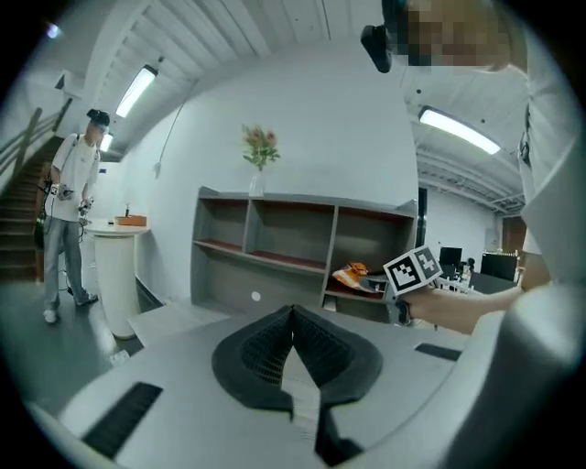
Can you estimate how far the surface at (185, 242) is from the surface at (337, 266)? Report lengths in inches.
Roughly 38.1 inches in a straight line.
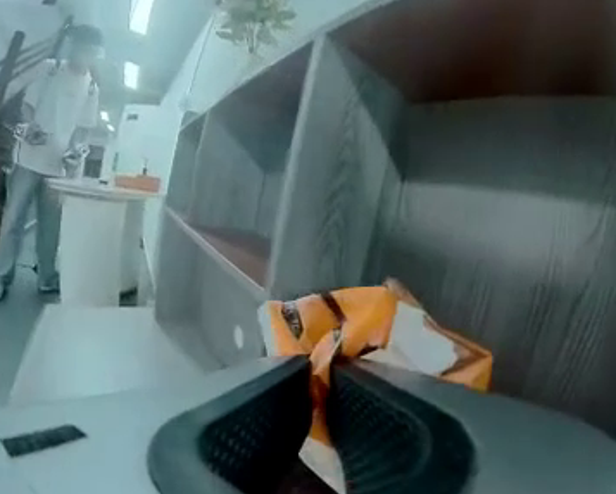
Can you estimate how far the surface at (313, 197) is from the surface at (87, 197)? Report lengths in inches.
Roughly 49.9 inches in a straight line.
